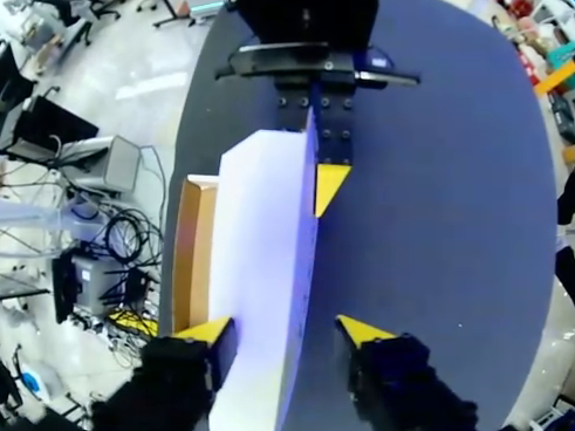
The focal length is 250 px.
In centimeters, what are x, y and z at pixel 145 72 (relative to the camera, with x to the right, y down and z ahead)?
(-90.5, -94.1, 119.1)

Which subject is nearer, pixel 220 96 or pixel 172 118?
pixel 220 96

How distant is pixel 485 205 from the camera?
0.892ft

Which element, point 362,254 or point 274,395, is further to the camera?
point 362,254

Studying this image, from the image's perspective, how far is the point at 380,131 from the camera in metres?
0.29

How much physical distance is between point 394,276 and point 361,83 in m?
0.22

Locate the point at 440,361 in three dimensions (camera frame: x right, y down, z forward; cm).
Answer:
(22.2, 20.5, 25.4)

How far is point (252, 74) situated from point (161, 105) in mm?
1325

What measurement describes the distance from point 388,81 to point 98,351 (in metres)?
1.84

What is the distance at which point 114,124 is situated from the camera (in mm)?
1160

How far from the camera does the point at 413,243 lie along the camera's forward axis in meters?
0.27

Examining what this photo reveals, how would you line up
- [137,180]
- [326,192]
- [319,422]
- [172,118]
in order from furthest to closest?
[172,118] > [137,180] > [319,422] > [326,192]

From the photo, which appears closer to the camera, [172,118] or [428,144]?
[428,144]

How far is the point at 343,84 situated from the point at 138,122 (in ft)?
4.64

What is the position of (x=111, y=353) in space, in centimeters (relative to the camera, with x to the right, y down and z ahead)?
(-107.7, 83.7, 103.8)

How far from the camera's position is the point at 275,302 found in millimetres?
115

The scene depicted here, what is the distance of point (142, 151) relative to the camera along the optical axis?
3.328 feet

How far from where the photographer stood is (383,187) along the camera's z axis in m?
0.28

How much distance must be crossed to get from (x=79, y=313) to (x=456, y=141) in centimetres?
186.8

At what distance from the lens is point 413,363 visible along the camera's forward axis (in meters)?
0.06

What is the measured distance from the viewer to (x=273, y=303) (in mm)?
115

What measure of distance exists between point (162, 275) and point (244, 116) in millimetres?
236

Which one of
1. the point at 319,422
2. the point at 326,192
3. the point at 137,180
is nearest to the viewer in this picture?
the point at 326,192
